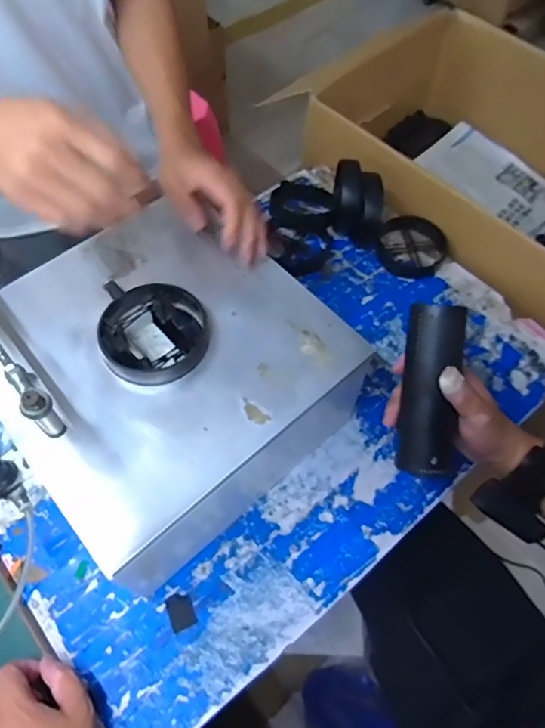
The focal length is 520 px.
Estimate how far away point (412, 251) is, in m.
0.751
